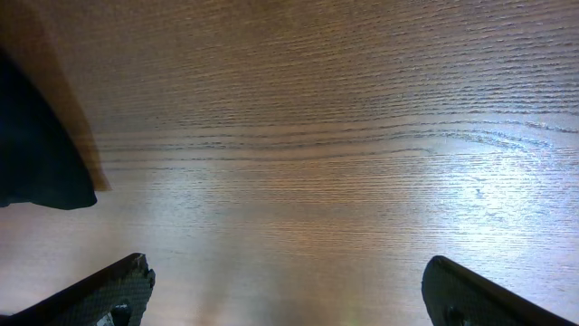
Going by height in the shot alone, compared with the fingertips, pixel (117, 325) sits lower.
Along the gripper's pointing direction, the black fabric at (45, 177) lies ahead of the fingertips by 15 centimetres.
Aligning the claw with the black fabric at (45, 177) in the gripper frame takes 21 centimetres to the left and 5 centimetres down.
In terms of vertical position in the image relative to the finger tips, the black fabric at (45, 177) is further up.
